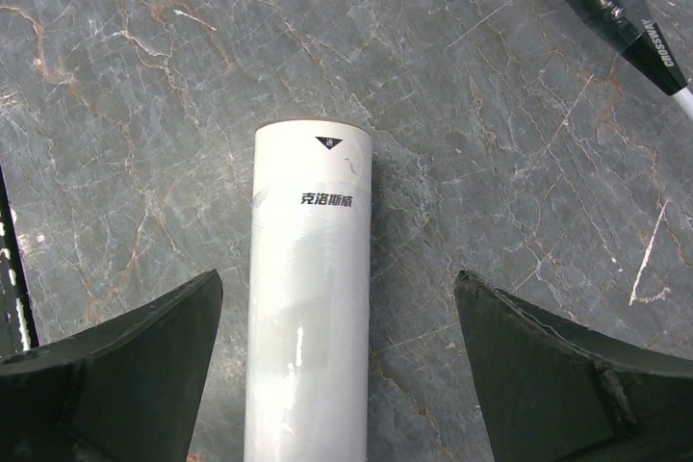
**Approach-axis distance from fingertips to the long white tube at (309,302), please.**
20 mm.

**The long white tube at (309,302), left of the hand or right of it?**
Left.

